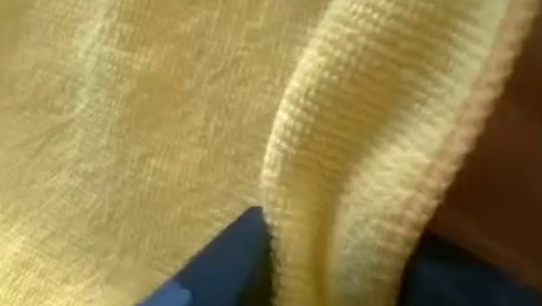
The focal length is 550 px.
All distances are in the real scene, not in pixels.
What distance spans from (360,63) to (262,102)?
28 millimetres

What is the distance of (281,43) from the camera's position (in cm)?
11.0

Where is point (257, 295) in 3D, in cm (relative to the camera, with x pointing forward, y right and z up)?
(8.0, -0.2, -2.0)

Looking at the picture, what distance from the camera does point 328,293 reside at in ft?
0.297

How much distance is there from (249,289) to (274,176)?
0.025m

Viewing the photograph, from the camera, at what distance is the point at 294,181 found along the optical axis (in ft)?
0.305

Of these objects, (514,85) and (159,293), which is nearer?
(159,293)

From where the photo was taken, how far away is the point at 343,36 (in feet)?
0.297

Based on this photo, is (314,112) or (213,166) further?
(213,166)

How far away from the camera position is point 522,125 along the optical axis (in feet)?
0.334

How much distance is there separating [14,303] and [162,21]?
0.077 metres

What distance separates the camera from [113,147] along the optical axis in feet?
0.404

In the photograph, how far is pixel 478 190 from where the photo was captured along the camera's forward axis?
0.346 ft

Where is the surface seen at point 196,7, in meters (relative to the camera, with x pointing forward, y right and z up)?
(0.116, -0.016, 0.031)

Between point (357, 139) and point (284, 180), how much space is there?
0.014 meters

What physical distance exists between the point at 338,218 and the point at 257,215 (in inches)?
0.62

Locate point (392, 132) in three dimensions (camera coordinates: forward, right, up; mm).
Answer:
(90, 20, 3)

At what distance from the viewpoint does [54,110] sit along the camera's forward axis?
13.1 centimetres

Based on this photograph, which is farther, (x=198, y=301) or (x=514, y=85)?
(x=514, y=85)

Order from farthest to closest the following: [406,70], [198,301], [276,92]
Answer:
1. [276,92]
2. [406,70]
3. [198,301]

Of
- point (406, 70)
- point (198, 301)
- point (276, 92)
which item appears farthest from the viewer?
point (276, 92)

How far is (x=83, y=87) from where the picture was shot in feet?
0.415
